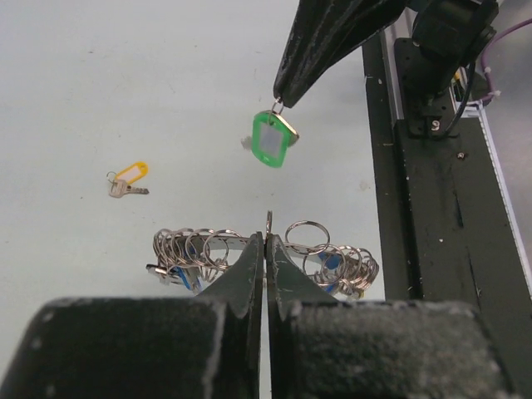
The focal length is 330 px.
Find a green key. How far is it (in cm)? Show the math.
Pixel: (272, 137)
Edge pixels: (253, 127), (287, 148)
Span in pixels = sqrt((287 - 253)**2 + (148 - 127)**2) = 40 px
Actual span ~ 2.2 cm
Distance = focal length * actual span / span in pixels = 330 * 2.2 / 40 = 18.2 cm
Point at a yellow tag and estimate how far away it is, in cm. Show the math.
Pixel: (137, 170)
Edge pixels: (122, 179), (146, 165)
Span in pixels = sqrt((146 - 122)**2 + (179 - 165)**2) = 28 px
Actual span ~ 3.6 cm
Distance = focal length * actual span / span in pixels = 330 * 3.6 / 28 = 42.4 cm
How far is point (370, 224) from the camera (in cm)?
41.1
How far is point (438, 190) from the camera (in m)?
0.424
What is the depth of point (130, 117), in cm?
49.0
